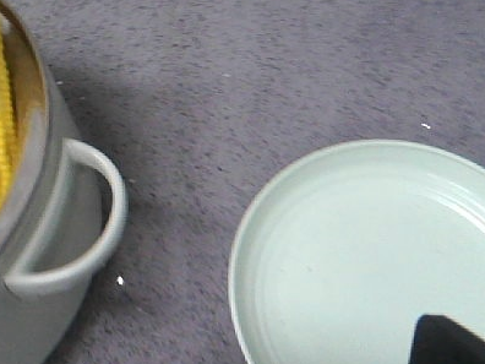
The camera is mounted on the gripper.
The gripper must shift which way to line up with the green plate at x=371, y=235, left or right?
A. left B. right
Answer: B
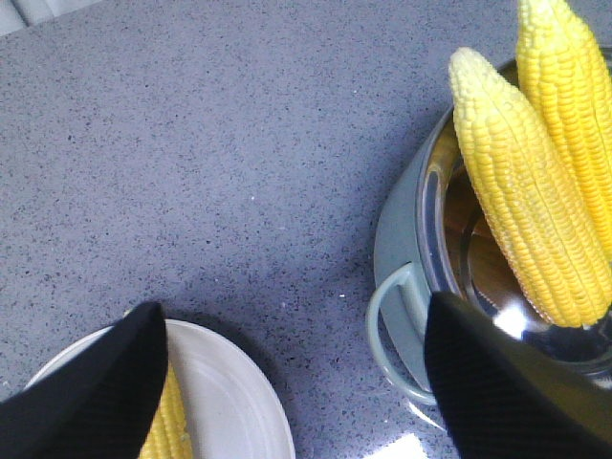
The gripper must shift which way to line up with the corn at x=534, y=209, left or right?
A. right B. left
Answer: A
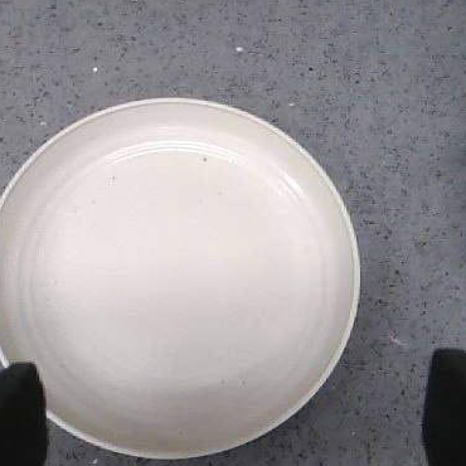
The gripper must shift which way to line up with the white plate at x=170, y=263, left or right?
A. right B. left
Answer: B
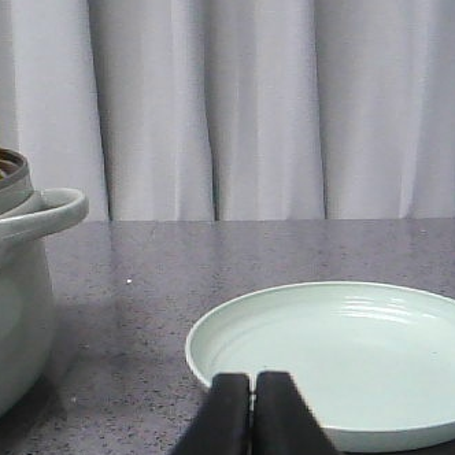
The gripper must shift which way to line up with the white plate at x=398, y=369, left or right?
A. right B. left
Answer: A
